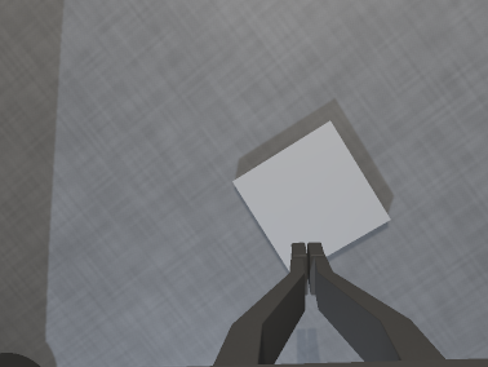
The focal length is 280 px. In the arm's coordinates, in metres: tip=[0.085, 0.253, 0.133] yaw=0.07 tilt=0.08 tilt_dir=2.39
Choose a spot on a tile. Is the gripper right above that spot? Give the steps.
Tile: pixel (311, 195)
Spot straight below the gripper: (303, 213)
Offset right in the image ≈ 0.007 m
Offset up in the image ≈ 0.016 m
Image right, in the arm's axes = (cos(yaw), sin(yaw)) = (cos(0.07), sin(0.07)) = (0.998, 0.070)
Image up, in the arm's axes = (-sin(yaw), cos(yaw)) = (-0.070, 0.998)
Move = offset right · image right + offset up · image up = 0.007 · (0.998, 0.070) + 0.016 · (-0.070, 0.998) = (0.006, 0.016) m
Goal = tip + move = (0.085, 0.253) + (0.006, 0.016) = (0.091, 0.269) m
Length of the move = √(0.006² + 0.016²) = 0.017 m
Lined up (within 0.02 m)? 0.017 < 0.02, so yes
